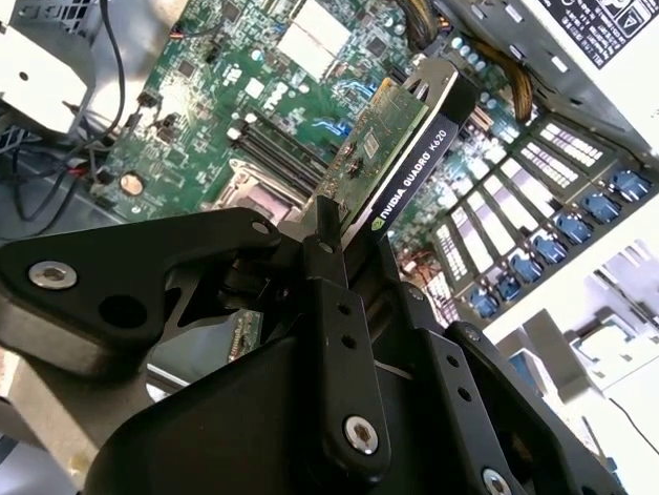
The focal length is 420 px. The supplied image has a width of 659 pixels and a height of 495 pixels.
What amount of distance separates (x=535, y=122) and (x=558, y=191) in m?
0.093

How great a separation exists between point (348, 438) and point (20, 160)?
1.427ft

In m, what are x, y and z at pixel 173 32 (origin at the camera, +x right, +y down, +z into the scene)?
(-0.123, -0.169, 0.323)

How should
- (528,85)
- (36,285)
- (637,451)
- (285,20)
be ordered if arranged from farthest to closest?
(637,451) → (285,20) → (528,85) → (36,285)

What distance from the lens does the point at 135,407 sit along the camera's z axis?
0.214 ft

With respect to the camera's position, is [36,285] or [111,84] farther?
[111,84]

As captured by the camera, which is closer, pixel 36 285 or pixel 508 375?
pixel 36 285

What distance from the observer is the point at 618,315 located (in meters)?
0.477

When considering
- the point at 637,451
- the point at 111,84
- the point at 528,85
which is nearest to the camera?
the point at 528,85

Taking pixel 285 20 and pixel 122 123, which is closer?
pixel 285 20

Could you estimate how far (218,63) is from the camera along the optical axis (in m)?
0.339

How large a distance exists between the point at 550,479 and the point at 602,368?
568 mm

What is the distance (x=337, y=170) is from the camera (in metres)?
0.168

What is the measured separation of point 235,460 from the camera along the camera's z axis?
0.195ft

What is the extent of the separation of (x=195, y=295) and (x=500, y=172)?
1.099ft

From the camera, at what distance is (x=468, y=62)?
330mm

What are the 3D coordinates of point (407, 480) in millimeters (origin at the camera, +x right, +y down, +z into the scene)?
(13, 37, 66)

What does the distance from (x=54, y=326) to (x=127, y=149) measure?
1.191ft

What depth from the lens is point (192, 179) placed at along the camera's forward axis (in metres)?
0.390

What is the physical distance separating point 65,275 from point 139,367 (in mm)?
19

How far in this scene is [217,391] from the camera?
0.221ft

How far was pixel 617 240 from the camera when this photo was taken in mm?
247

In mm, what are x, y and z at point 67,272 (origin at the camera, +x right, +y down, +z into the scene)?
(-43, 4, 68)
